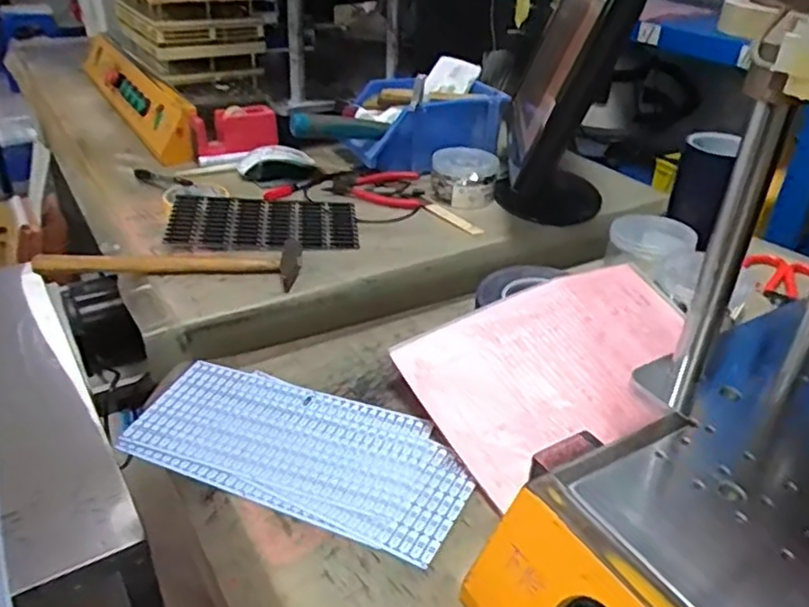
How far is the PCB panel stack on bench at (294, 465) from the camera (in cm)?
55.4
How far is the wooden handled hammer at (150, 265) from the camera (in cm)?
79.0
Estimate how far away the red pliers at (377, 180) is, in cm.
98.6
